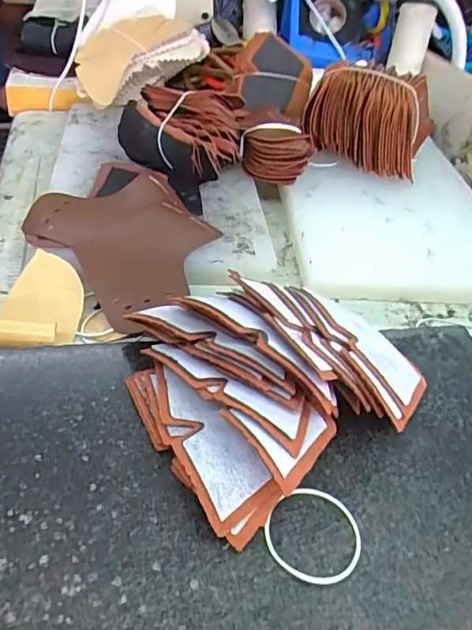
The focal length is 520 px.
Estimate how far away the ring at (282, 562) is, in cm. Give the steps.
Edges: (312, 488), (312, 585)
Real span ≈ 4.9 cm
Apparent span = 585 - 488 = 97 px
Depth = focal length × real span / apparent span = 520 × 4.9 / 97 = 26.3 cm
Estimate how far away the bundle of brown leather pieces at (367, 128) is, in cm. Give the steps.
Edges: (306, 108), (431, 131)
Real span ≈ 13.5 cm
Apparent span = √((431 - 306)² + (131 - 108)²) = 127 px
Depth = focal length × real span / apparent span = 520 × 13.5 / 127 = 55.3 cm
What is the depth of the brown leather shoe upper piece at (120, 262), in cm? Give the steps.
Edges: (49, 193), (161, 305)
Real span ≈ 13.5 cm
Apparent span = √((161 - 49)² + (305 - 193)²) = 158 px
Depth = focal length × real span / apparent span = 520 × 13.5 / 158 = 44.4 cm
